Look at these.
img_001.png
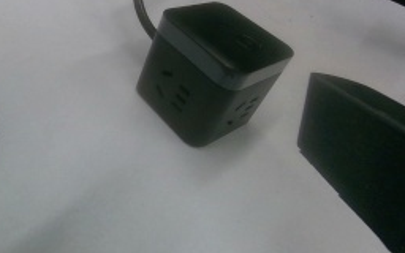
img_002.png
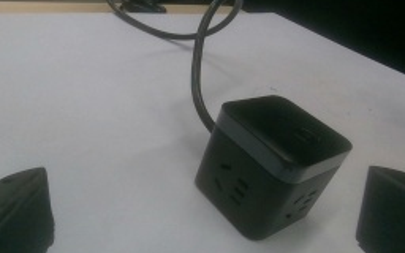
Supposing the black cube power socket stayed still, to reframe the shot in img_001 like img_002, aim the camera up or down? up
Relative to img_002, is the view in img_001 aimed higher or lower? lower
